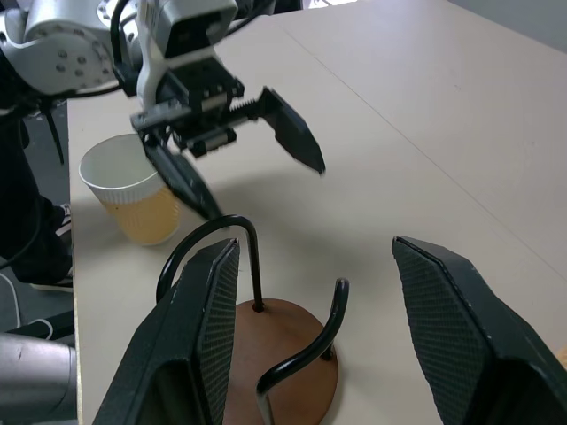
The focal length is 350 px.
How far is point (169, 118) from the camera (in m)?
0.213
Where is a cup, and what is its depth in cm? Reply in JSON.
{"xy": [115, 168], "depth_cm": 29.4}
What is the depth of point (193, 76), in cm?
21.7
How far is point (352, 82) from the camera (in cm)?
52.7
